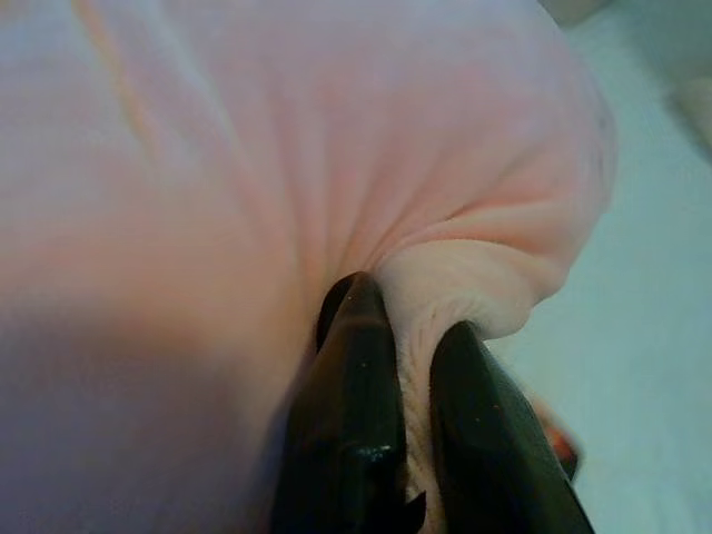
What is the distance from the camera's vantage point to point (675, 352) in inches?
17.39

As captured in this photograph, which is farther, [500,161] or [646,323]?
[646,323]

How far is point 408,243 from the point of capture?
0.09 m

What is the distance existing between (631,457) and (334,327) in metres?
0.36

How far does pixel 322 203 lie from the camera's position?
0.10 metres

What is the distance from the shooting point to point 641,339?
422mm

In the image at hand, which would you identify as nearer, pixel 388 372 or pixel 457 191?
pixel 388 372

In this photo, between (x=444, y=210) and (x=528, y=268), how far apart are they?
24 millimetres

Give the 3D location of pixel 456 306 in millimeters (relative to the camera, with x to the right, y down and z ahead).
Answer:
(17, 7, 74)

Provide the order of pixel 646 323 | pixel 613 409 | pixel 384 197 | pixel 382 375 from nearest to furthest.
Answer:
pixel 382 375 → pixel 384 197 → pixel 613 409 → pixel 646 323

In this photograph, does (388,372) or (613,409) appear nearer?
(388,372)

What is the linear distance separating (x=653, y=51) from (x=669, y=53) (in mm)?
29

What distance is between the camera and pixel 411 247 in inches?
3.71

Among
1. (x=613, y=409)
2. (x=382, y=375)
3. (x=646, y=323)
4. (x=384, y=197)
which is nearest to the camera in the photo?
(x=382, y=375)

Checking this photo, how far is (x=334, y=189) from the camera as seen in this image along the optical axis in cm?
10.2

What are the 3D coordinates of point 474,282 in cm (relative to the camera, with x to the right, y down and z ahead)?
(2.2, 0.3, 8.2)

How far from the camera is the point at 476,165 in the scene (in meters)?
0.11

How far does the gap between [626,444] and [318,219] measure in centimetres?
35.2

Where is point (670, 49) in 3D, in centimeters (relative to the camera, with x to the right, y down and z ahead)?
(65.3, -44.5, 93.1)

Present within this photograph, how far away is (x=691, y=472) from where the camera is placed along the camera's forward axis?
14.25 inches

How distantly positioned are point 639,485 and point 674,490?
42 mm

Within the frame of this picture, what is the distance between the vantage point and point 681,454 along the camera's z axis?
366mm

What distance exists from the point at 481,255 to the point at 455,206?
0.049 ft
